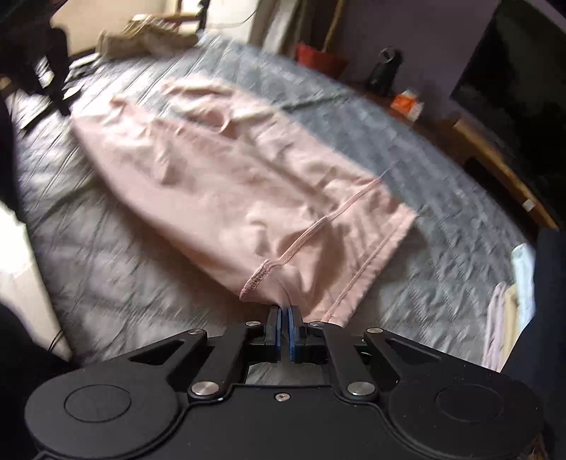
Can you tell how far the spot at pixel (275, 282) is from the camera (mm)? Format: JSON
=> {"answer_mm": 147}
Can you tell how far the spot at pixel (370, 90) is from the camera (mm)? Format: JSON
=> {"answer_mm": 927}
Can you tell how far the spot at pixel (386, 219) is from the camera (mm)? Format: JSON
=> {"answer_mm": 222}
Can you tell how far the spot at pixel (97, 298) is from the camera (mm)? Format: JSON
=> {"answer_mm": 128}
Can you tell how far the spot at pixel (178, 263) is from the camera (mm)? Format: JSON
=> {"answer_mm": 157}
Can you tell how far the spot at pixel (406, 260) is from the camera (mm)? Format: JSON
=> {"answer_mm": 215}
